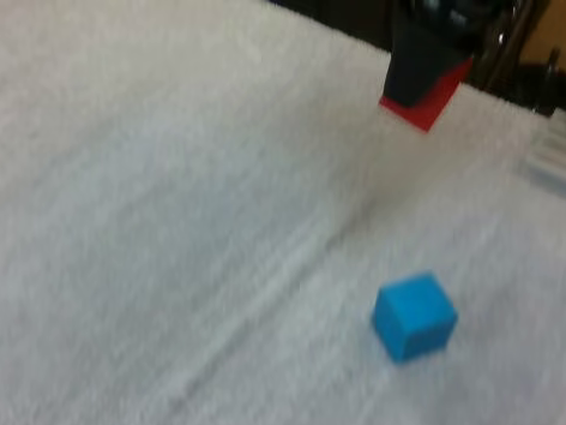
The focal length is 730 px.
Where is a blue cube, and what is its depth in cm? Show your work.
Pixel: (415, 317)
Edge pixels: (375, 330), (451, 303)
Size in pixels = sqrt((451 - 375)^2 + (330 - 303)^2) = 81 px
Physical size ≈ 5.5 cm
Depth = focal length * physical size / size in pixels = 730 * 5.5 / 81 = 49.6 cm
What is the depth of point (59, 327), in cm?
49.3
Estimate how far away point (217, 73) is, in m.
0.667
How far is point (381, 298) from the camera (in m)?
0.497
